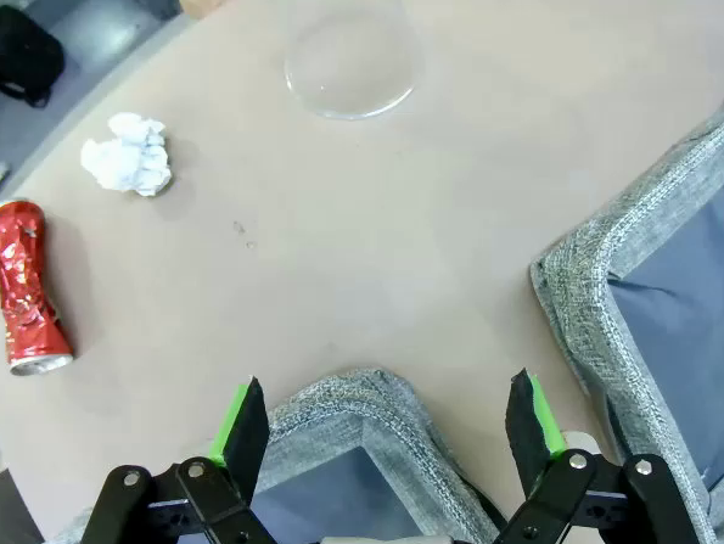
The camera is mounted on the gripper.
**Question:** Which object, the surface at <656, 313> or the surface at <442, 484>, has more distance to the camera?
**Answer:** Probably the surface at <656, 313>.

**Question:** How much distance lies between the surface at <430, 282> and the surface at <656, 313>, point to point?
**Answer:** Roughly 0.133 metres in a straight line.

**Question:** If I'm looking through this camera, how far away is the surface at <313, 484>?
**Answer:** It's about 0.229 metres away.

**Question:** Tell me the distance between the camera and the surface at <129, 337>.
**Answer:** 0.268 metres.

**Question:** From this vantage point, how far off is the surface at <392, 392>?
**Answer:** About 0.226 metres from the camera.

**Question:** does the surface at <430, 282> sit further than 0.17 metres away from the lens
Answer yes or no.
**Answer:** Yes

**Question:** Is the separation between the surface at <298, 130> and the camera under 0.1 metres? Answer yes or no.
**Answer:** No

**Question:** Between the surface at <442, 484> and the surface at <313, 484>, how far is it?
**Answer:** About 0.109 metres apart.

